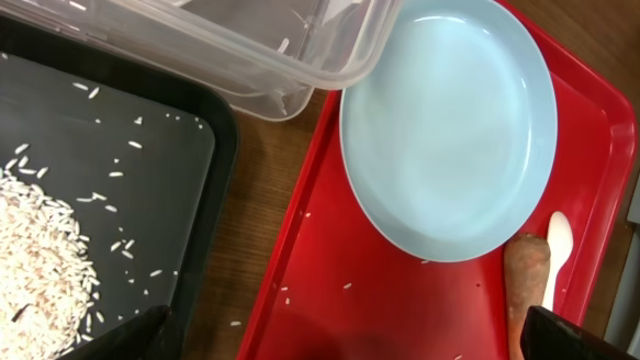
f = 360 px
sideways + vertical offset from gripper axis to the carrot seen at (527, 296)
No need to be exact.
14cm to the right and 12cm down
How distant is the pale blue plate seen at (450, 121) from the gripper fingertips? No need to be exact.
Approx. 21cm
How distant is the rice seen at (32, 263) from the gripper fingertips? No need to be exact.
Approx. 18cm
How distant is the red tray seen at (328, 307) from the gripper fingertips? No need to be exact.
Approx. 15cm
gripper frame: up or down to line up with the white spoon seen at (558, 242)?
Down
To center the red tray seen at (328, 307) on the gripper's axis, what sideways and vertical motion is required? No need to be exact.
2cm to the left and 10cm down
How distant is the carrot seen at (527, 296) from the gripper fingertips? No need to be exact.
Approx. 24cm
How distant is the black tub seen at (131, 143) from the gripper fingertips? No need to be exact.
Approx. 16cm
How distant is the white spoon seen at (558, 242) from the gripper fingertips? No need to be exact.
Approx. 29cm
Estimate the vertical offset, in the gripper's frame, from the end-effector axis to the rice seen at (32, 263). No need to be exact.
4cm down
